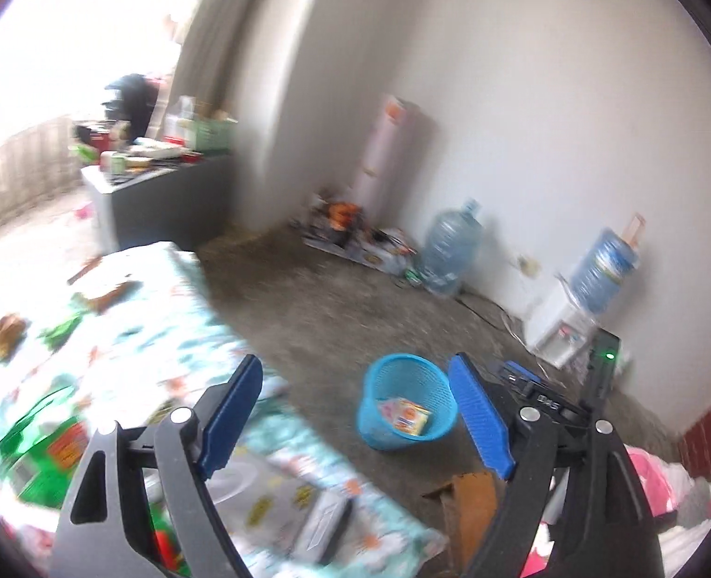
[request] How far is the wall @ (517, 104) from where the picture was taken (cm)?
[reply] 99.6 centimeters.
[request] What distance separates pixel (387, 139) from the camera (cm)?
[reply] 120.7 centimeters.
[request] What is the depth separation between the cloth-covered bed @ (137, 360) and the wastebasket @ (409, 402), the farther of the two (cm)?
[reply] 53.3 centimeters.
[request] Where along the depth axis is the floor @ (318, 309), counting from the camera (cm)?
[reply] 110.9 centimeters.
